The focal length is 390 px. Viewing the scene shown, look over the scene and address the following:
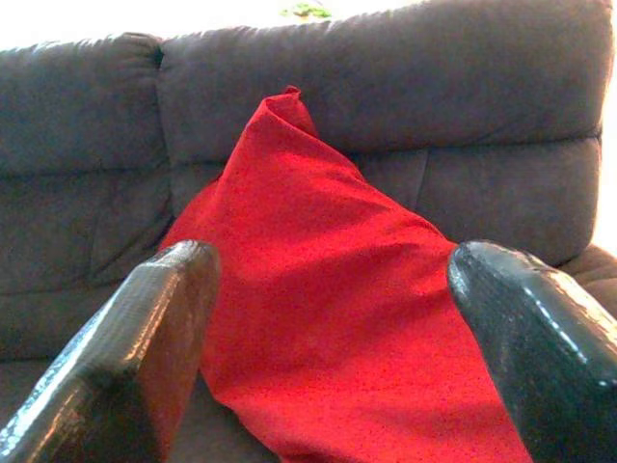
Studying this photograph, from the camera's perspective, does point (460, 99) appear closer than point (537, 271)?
No

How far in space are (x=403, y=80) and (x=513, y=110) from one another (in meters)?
0.163

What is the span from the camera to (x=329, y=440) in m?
0.391

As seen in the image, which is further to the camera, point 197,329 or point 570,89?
point 570,89

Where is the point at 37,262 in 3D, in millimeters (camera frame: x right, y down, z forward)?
(-446, 47, 625)

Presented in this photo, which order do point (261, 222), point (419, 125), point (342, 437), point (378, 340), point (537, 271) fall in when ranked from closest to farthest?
1. point (537, 271)
2. point (342, 437)
3. point (378, 340)
4. point (261, 222)
5. point (419, 125)

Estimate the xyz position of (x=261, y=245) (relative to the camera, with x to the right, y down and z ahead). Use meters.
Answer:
(-0.065, 0.016, 0.499)

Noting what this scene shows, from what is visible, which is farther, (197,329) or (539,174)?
(539,174)

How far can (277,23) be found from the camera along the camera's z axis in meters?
0.585

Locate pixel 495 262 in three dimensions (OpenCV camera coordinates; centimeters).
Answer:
(3.8, 0.6, 8.2)

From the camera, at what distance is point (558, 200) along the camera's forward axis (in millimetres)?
567

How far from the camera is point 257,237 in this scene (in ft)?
1.647

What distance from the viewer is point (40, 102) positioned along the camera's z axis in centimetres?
59.2

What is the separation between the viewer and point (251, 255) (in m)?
0.498

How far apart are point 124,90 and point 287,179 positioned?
1.016ft

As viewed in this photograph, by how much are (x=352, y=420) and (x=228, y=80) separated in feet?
1.567

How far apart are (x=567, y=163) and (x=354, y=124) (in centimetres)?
31.8

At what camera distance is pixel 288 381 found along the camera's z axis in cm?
47.0

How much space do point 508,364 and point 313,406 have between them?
1.281 feet

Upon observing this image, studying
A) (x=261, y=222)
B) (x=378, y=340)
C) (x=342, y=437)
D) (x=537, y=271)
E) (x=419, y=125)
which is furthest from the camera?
(x=419, y=125)

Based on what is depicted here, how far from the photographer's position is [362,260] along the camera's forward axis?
47.0 cm

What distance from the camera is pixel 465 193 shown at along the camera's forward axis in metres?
0.572

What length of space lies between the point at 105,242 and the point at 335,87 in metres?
0.436
